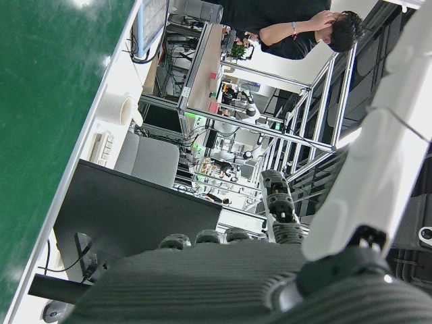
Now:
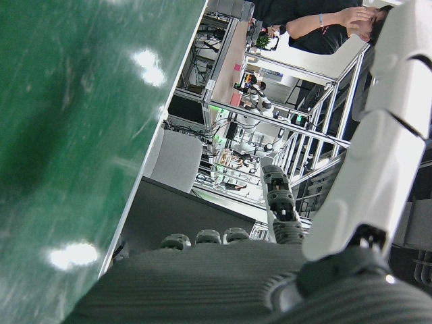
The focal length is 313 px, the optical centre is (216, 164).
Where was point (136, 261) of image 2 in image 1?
on the gripper
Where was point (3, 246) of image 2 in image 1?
out of view
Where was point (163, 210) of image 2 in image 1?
[127, 202]
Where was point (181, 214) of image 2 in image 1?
[146, 204]
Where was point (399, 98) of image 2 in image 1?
moved
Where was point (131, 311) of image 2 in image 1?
on the gripper
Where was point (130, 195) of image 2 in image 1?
[70, 160]
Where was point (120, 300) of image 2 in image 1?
on the gripper
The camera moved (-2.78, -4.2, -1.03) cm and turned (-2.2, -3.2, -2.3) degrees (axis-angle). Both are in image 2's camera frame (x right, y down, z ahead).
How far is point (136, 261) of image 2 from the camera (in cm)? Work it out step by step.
Same point in image 1: it moves with the camera, so can't triangulate
Depth by eye ≈ 9.0 cm
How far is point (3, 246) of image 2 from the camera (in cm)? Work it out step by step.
Same point in image 1: out of view, so can't triangulate
Depth by eye ≈ 11.9 cm
